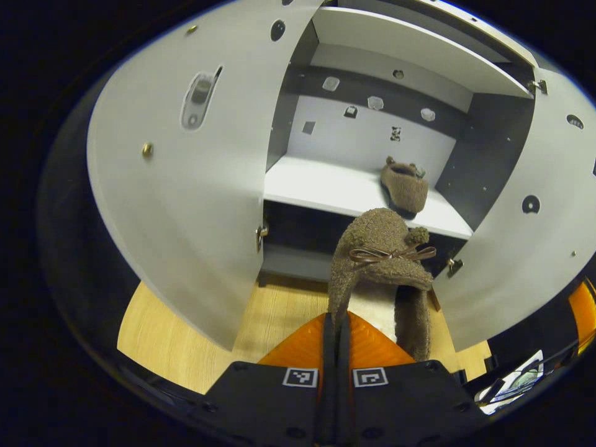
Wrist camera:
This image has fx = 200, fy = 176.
what is distance between the surface at (475, 146) and the white shelf near (323, 186)
Approx. 44.0 centimetres.

How far does the white shelf near (323, 186) lie from the point of view of this shot?
Approx. 37.3 centimetres.

How far into the scene is the shoe cabinet near (366, 142), counting from the camera?
Approx. 46.6 centimetres.

What's the depth of the surface at (315, 254) in this frame?
Approx. 47.2 centimetres.

Who's farther from the camera here, the surface at (244, 328) or the surface at (400, 360)?
The surface at (244, 328).

Let me check the distance from the shoe cabinet near (366, 142) to the surface at (244, 328).
Approx. 61.9 centimetres.

How far off is the surface at (475, 146) from whoever took this picture?
Approx. 33.0 centimetres.

i need the depth for the surface at (473, 202)
Approx. 34.7 centimetres.

